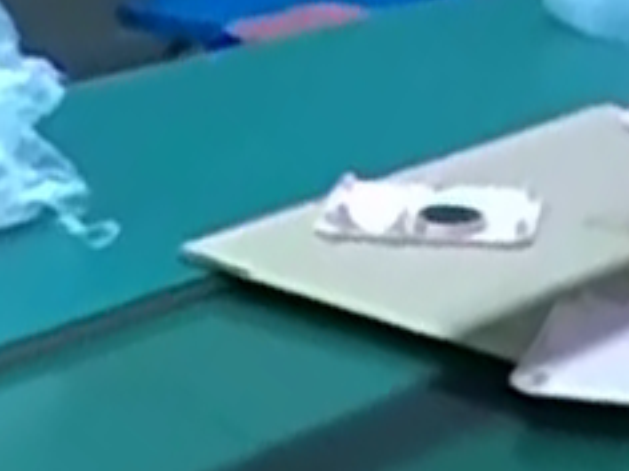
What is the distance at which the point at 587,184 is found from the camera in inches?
46.23

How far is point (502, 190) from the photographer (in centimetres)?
116.4

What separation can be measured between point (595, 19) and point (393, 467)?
2.979ft

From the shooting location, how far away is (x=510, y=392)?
0.891 m

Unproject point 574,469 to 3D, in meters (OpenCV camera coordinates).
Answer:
(0.113, 0.102, 0.829)

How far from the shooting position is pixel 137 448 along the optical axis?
0.932 metres

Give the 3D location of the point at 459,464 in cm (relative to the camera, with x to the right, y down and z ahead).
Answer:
(6.2, 9.8, 81.0)

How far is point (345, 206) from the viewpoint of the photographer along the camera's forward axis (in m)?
1.097

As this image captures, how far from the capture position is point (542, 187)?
1.163m

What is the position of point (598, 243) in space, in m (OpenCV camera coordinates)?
(0.159, 0.005, 1.075)

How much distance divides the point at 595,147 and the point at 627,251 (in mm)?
120

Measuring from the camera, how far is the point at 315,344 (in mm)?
950

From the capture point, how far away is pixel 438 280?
1.097m

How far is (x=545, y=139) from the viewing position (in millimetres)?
1149
